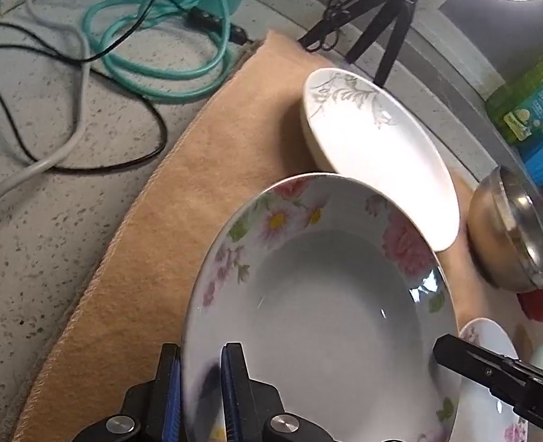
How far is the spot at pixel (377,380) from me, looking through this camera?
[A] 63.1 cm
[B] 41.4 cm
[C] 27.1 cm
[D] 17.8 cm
D
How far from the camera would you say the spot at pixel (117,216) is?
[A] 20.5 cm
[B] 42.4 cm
A
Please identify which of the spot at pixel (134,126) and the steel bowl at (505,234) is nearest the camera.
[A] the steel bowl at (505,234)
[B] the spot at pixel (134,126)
B
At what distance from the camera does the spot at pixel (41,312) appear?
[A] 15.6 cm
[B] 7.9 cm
A
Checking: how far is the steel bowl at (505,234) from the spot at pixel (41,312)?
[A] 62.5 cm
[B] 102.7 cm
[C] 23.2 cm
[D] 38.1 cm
D
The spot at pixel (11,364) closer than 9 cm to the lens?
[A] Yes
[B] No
B
